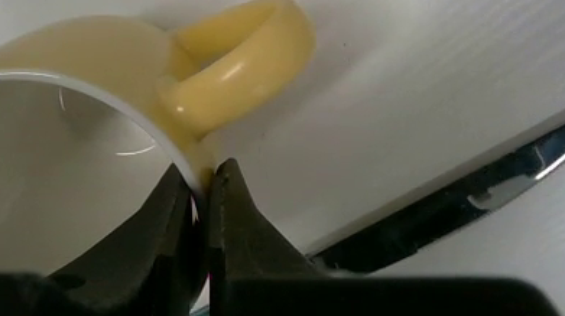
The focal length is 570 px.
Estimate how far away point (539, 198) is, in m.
0.194
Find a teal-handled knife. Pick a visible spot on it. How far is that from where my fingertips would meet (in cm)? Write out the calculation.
Where the fingertips would meet: pixel (206, 173), depth ≈ 14.9 cm
Teal-handled knife: pixel (483, 176), depth ≈ 19.6 cm
Ahead = object depth - fingertip depth = 19.6 - 14.9 = 4.7 cm
Right of the fingertips ≈ 9.4 cm
Down from the fingertips ≈ 0.7 cm
Straight-line distance = sqrt(ahead^2 + right^2 + down^2) = sqrt(4.7^2 + 9.4^2 + 0.7^2) = 10.5 cm
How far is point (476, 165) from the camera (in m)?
0.198
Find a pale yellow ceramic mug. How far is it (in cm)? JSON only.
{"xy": [23, 137], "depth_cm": 18.1}
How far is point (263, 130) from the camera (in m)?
0.225
